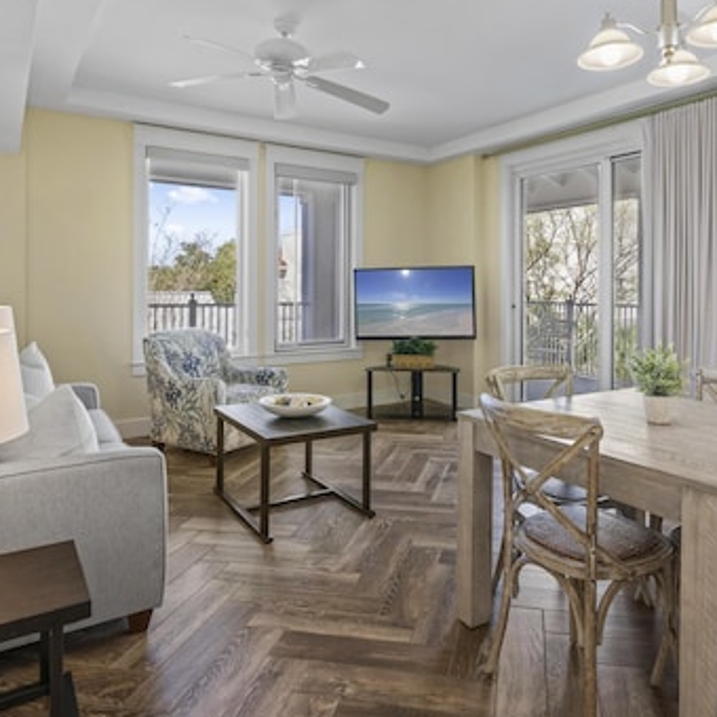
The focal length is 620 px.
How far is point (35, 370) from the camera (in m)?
3.477
